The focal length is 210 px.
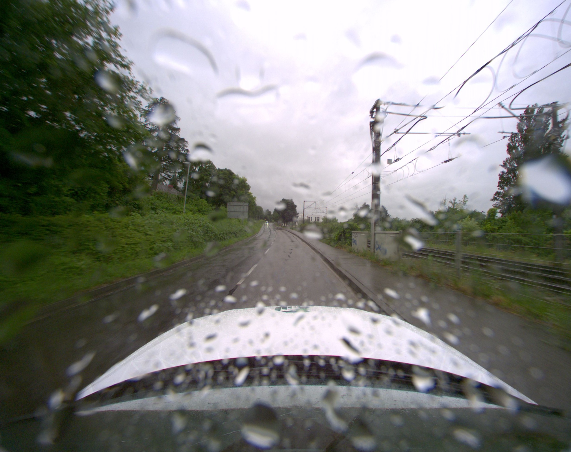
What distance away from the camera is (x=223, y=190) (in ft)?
143

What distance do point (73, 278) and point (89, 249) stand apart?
6.40 ft

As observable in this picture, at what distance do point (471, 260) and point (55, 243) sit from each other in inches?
423

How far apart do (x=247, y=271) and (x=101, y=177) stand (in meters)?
5.22

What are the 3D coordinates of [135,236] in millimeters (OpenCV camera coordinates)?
(-6458, 471, 8975)

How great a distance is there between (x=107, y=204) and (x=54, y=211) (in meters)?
3.90

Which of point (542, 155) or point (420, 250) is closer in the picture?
point (420, 250)

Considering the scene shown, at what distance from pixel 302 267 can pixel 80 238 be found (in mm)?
7410

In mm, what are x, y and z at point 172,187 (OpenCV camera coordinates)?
(-33433, -10358, 61199)

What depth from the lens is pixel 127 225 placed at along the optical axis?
9615 mm

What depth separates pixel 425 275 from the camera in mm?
4990

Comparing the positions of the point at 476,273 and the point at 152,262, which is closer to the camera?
the point at 476,273

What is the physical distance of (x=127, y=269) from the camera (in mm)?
6496

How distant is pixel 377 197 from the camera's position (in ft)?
31.2

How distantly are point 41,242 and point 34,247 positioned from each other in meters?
0.36

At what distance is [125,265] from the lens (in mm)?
6832

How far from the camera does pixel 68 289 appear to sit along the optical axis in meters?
4.58

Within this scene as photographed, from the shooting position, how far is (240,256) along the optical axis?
1100 cm

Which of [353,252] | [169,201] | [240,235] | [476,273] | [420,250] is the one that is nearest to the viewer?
[476,273]

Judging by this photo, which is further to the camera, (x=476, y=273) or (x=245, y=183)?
(x=245, y=183)

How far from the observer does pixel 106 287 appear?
520 centimetres

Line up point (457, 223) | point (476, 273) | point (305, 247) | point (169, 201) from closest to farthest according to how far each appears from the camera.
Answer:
1. point (476, 273)
2. point (305, 247)
3. point (169, 201)
4. point (457, 223)

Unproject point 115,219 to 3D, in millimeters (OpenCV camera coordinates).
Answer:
(-7588, -207, 9340)
